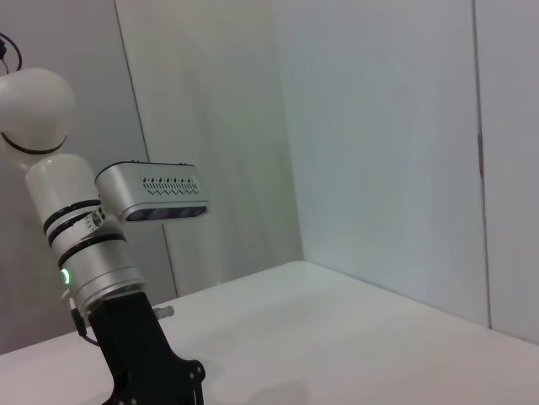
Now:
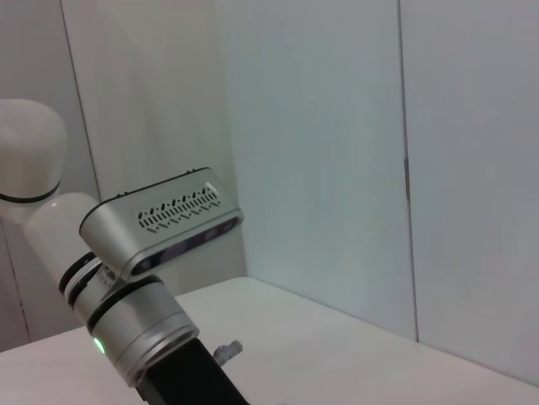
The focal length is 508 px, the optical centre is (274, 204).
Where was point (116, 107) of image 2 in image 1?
[169, 95]
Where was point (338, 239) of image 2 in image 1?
[402, 221]
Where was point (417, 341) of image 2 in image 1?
[489, 327]
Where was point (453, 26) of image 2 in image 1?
out of view
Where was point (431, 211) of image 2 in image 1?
[508, 189]
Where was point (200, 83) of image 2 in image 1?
[251, 66]
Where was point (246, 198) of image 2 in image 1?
[302, 181]
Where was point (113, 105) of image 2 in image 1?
[165, 93]
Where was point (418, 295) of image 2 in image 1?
[492, 279]
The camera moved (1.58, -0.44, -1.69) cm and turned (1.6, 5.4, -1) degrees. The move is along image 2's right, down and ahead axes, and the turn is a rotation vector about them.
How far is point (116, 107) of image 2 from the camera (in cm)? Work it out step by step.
Same point in image 1: (169, 95)
Lens distortion: small
Without the rotation = (169, 95) rotated by (-1.6, -5.4, 1) degrees = (121, 105)
Disparity in x = 121 - 116 = 5 px, too small to triangulate
Depth ≈ 171.7 cm
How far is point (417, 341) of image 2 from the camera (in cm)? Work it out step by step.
Same point in image 1: (489, 327)
Lens distortion: small
Without the rotation = (489, 327) rotated by (-1.6, -5.4, 1) degrees = (434, 341)
Disparity in x = 434 - 417 = 17 px
Pixels from centre = 434 - 274 = 160 px
Depth = (focal length · move right - pixels from centre · move ahead) / disparity = (508 · 1.58 - 160 · (-1.69)) / 17 = (802.64 - (-270.4)) / 17 = 1073.04 / 17 = 63.1 cm
